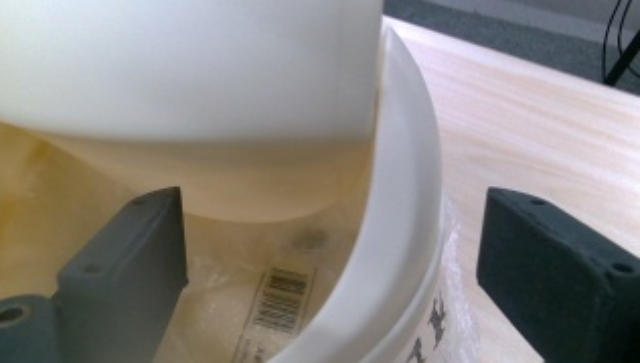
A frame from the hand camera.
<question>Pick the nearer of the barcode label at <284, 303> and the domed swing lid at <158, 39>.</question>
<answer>the domed swing lid</answer>
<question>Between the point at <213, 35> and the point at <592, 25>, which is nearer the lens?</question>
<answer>the point at <213, 35></answer>
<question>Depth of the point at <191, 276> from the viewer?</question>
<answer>244 millimetres</answer>
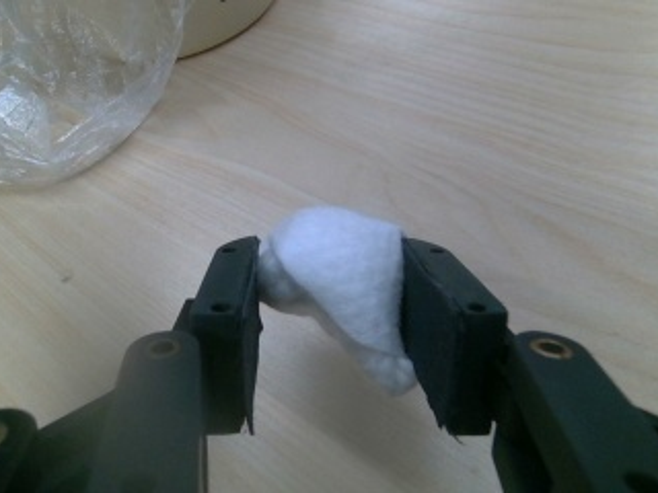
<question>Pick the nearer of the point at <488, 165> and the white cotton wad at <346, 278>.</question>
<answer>the white cotton wad at <346, 278></answer>
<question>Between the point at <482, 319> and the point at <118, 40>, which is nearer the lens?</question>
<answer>the point at <482, 319></answer>
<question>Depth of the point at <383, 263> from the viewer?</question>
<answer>90 millimetres</answer>
